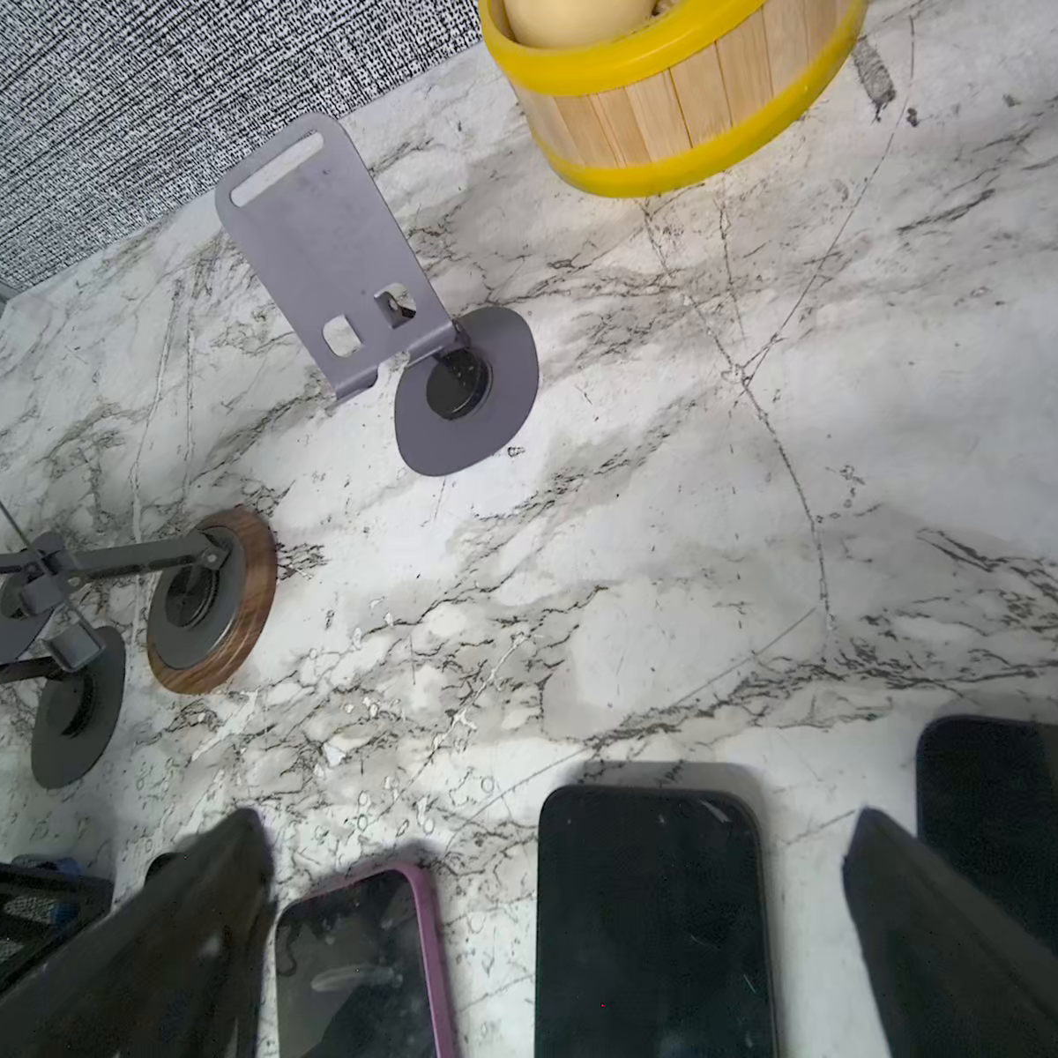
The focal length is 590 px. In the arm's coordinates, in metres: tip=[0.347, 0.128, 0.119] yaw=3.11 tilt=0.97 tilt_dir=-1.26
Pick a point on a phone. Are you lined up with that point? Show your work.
Phone: at (652, 979)
Where the gripper would land if lowered vertically: (711, 829)
Offset right in the picture ≈ -0.022 m
Offset up in the picture ≈ -0.038 m
Picture right, in the arm's axes = (cos(yaw), sin(yaw)) = (cos(3.11), sin(3.11)) = (-1.000, 0.032)
Picture up, in the arm's axes = (-sin(yaw), cos(yaw)) = (-0.032, -1.000)
Move = offset right * picture right + offset up * picture up = -0.022 * (-1.000, 0.032) + (-0.038) * (-0.032, -1.000) = (0.023, 0.037) m
New position = tip + move = (0.347, 0.128) + (0.023, 0.037) = (0.370, 0.165) m
Length of the move = sqrt(0.023^2 + 0.037^2) = 0.044 m
Lined up (within 0.02 m)? 0.044 >= 0.02, so no
